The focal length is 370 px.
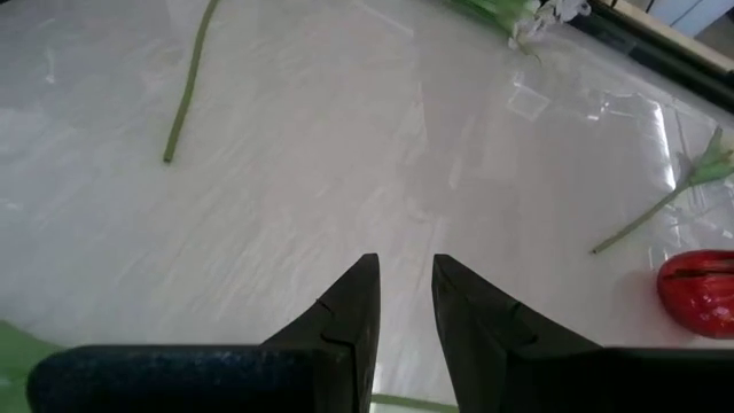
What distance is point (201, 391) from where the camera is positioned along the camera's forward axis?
0.116 ft

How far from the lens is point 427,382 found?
0.716 feet

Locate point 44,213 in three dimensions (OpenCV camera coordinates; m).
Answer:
(-0.179, 0.003, 0.200)

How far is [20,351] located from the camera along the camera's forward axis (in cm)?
16.8

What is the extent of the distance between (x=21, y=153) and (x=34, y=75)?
0.201 feet

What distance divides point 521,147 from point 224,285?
0.279 m

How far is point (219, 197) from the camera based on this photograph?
0.768ft

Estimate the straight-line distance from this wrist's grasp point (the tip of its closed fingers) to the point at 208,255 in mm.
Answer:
151

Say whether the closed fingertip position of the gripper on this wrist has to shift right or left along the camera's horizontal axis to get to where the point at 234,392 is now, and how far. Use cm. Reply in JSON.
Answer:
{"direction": "left", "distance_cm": 2.4}

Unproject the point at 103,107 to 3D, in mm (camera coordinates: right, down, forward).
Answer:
(-176, -66, 239)

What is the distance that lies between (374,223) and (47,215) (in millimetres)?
188

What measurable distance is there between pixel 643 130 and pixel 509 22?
0.654ft

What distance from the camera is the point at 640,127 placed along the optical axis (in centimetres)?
42.5

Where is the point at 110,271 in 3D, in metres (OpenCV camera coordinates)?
(-0.140, 0.033, 0.196)

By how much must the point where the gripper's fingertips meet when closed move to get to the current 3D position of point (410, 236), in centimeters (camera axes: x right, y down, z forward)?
(1.5, 0.1, 15.3)

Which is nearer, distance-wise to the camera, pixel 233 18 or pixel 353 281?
pixel 353 281

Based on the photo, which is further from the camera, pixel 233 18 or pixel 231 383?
pixel 233 18

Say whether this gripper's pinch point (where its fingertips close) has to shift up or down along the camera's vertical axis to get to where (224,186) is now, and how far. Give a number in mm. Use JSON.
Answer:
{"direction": "up", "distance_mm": 33}

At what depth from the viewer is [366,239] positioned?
252 millimetres

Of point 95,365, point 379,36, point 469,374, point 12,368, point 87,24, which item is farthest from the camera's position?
point 379,36

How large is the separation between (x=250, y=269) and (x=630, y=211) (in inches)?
13.54

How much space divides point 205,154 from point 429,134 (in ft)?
0.579

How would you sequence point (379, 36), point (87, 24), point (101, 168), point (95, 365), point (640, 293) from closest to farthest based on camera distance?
1. point (95, 365)
2. point (101, 168)
3. point (87, 24)
4. point (640, 293)
5. point (379, 36)

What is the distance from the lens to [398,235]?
10.25 inches

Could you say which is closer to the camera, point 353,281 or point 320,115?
point 353,281

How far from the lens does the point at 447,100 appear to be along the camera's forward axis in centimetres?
34.6

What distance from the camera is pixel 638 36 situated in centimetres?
49.7
